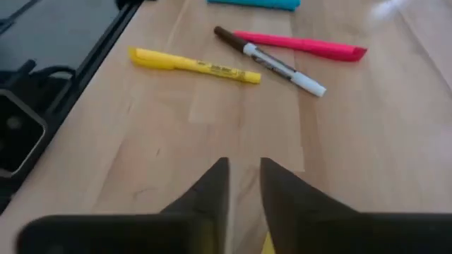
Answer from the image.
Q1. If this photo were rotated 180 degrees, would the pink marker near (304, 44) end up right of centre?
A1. no

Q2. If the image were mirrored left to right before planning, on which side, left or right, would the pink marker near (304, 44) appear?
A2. left

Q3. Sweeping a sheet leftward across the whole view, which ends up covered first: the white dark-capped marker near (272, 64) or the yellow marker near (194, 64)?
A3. the white dark-capped marker

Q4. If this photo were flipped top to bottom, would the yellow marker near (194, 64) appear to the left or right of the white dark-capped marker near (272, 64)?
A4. left

